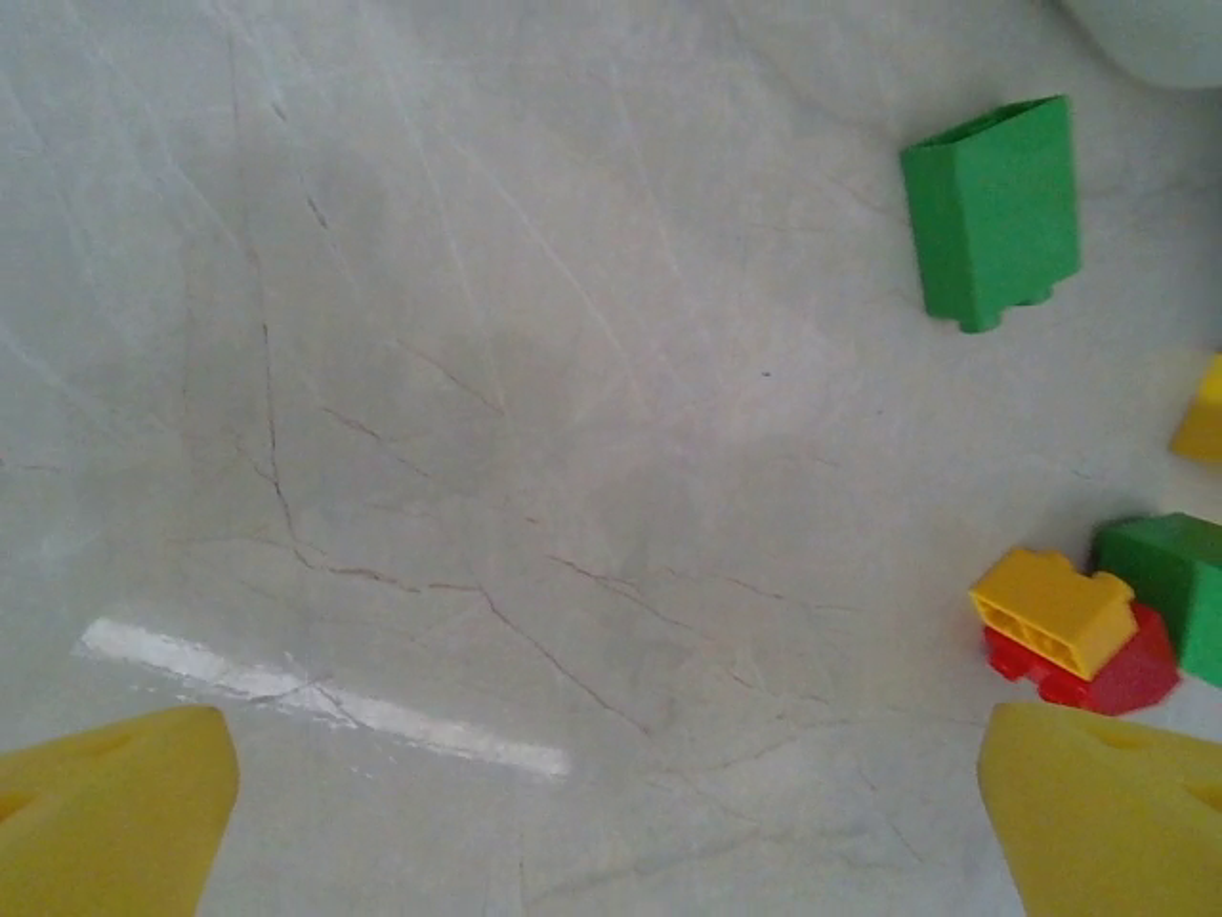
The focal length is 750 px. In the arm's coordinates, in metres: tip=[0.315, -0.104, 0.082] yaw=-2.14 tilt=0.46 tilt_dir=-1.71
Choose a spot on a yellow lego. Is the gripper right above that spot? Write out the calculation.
Yellow lego: at (1051, 608)
Going straight down, the gripper lands at: (471, 560)
Offset right in the picture ≈ 0.143 m
Offset up in the picture ≈ -0.028 m
Picture right, in the arm's axes = (cos(yaw), sin(yaw)) = (cos(-2.14), sin(-2.14)) = (-0.539, -0.842)
Picture up, in the arm's axes = (-sin(yaw), cos(yaw)) = (0.842, -0.539)
Move = offset right × picture right + offset up × picture up = 0.143 × (-0.539, -0.842) + (-0.028) × (0.842, -0.539) = (-0.101, -0.105) m
New position = tip + move = (0.315, -0.104) + (-0.101, -0.105) = (0.214, -0.209) m
Length of the move = √((-0.101)² + (-0.105)²) = 0.146 m
Lined up (within 0.02 m)? 0.146 ≥ 0.02, so no
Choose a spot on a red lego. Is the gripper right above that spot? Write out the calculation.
Red lego: at (1123, 679)
Going straight down, the gripper lands at: (471, 560)
Offset right in the picture ≈ 0.159 m
Offset up in the picture ≈ -0.047 m
Picture right, in the arm's axes = (cos(yaw), sin(yaw)) = (cos(-2.14), sin(-2.14)) = (-0.539, -0.842)
Picture up, in the arm's axes = (-sin(yaw), cos(yaw)) = (0.842, -0.539)
Move = offset right × picture right + offset up × picture up = 0.159 × (-0.539, -0.842) + (-0.047) × (0.842, -0.539) = (-0.125, -0.109) m
New position = tip + move = (0.315, -0.104) + (-0.125, -0.109) = (0.190, -0.213) m
Length of the move = √((-0.125)² + (-0.109)²) = 0.166 m
Lined up (within 0.02 m)? 0.166 ≥ 0.02, so no
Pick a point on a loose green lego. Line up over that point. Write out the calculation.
Loose green lego: at (990, 211)
Going straight down, the gripper lands at: (471, 560)
Offset right in the picture ≈ 0.106 m
Offset up in the picture ≈ 0.068 m
Picture right, in the arm's axes = (cos(yaw), sin(yaw)) = (cos(-2.14), sin(-2.14)) = (-0.539, -0.842)
Picture up, in the arm's axes = (-sin(yaw), cos(yaw)) = (0.842, -0.539)
Move = offset right × picture right + offset up × picture up = 0.106 × (-0.539, -0.842) + 0.068 × (0.842, -0.539) = (0.000, -0.126) m
New position = tip + move = (0.315, -0.104) + (0.000, -0.126) = (0.315, -0.230) m
Length of the move = √(0.000² + (-0.126)²) = 0.126 m
Lined up to begin with (within 0.02 m)? 0.126 ≥ 0.02, so no
